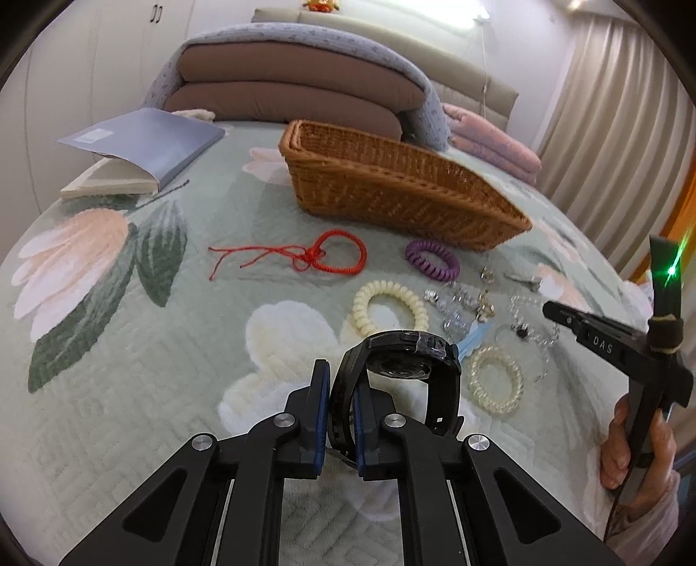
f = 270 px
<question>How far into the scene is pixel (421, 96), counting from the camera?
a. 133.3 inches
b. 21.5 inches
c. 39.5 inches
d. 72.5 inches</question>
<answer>b</answer>
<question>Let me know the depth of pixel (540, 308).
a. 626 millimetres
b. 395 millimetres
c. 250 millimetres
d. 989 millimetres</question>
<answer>c</answer>
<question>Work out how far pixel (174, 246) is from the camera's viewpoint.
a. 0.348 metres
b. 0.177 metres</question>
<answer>b</answer>
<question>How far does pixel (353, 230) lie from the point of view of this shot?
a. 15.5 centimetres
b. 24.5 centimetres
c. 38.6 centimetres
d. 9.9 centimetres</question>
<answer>b</answer>
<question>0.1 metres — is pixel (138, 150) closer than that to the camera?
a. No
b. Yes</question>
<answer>a</answer>
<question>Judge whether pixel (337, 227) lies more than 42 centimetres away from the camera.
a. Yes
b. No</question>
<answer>b</answer>
